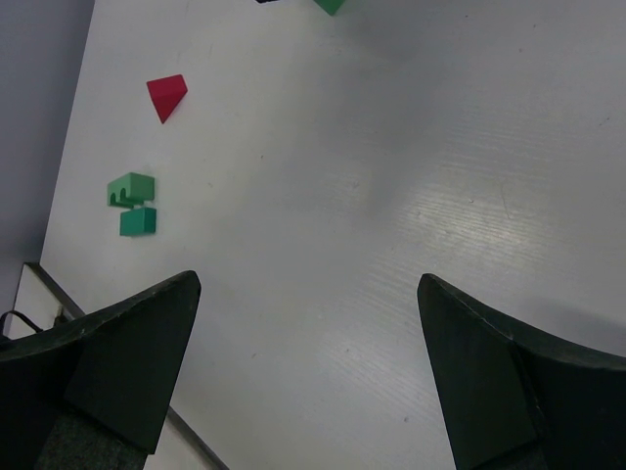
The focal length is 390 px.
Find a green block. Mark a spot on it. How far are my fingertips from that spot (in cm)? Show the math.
Where the fingertips would meet: at (306, 281), depth ≈ 14.9 cm
Green block: at (138, 222), depth ≈ 45.2 cm
Forward = object depth - fingertip depth = 45.2 - 14.9 = 30.3 cm
Right of the fingertips ≈ -21.1 cm
Down from the fingertips ≈ -3.0 cm
Distance = sqrt(forward^2 + right^2 + down^2) = sqrt(30.3^2 + (-21.1)^2 + (-3.0)^2) = 37.0 cm
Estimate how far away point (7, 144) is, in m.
0.639
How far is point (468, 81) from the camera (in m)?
0.247
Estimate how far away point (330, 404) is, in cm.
28.7
